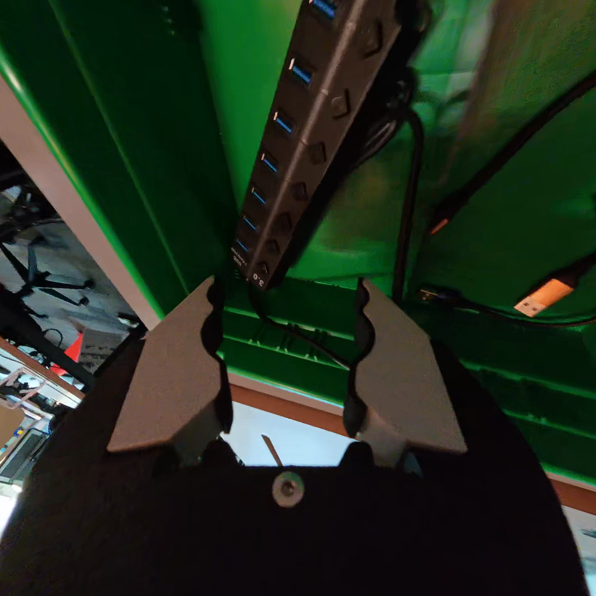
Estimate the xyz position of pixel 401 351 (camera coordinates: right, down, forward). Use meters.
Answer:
(0.033, 0.018, 0.087)

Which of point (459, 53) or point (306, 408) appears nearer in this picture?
point (459, 53)

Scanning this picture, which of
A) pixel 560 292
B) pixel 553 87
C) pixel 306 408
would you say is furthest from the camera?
pixel 306 408

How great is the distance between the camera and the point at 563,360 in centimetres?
18.0

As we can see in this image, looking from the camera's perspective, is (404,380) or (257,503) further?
(404,380)

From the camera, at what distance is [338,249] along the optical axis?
214 mm

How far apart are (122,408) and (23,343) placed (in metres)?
1.701

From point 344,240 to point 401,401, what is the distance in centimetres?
15.4

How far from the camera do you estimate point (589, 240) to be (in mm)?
157

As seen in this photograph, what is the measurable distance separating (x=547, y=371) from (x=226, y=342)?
0.221 meters

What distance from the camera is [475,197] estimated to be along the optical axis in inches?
6.30

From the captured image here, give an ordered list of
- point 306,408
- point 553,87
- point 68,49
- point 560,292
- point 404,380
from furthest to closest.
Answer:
point 306,408 > point 560,292 > point 553,87 > point 68,49 > point 404,380

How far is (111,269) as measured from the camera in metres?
0.354

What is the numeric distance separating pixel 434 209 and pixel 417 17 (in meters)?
0.091

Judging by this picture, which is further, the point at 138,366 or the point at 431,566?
the point at 138,366

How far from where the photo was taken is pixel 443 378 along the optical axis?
3.08 inches

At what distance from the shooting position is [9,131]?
0.796 ft

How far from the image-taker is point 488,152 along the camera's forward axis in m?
0.144

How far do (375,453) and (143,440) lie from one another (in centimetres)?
5.7

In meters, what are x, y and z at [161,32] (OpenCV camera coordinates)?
(-0.066, -0.126, 0.130)

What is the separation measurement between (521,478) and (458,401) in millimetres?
19

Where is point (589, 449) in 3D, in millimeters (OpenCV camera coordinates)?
(160, 84, 150)

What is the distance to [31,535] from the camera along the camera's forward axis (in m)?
0.044
